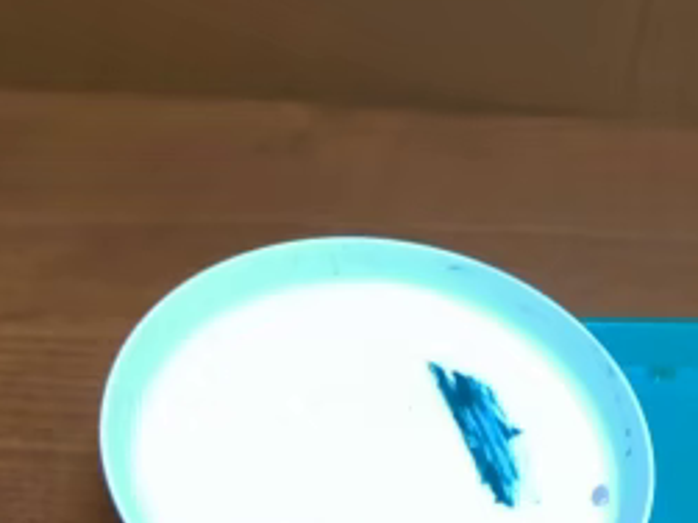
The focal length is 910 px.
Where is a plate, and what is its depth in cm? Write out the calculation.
Pixel: (382, 465)
Edges: (104, 454), (649, 454)
Size in pixels = 649 - 104 = 545 px
Actual size ~ 18.0 cm
Distance = focal length * actual size / size in pixels = 910 * 18.0 / 545 = 30.1 cm
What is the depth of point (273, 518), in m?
0.290
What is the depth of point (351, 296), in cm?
36.8
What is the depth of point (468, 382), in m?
0.345
